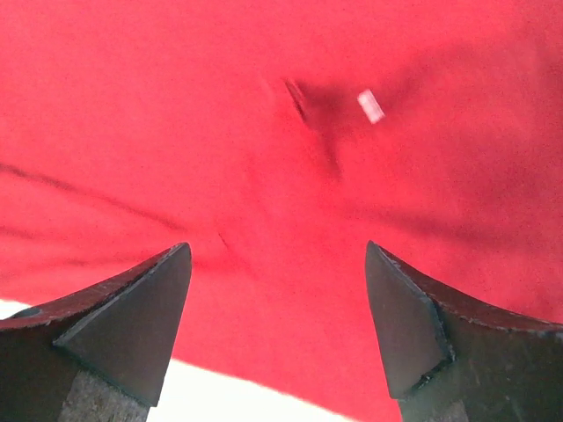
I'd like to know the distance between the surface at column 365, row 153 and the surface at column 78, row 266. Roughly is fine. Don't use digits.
twenty-four centimetres
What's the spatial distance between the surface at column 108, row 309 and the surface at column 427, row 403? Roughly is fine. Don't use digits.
eight centimetres
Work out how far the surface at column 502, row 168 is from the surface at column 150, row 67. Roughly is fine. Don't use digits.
twenty-four centimetres
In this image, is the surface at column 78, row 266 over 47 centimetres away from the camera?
no
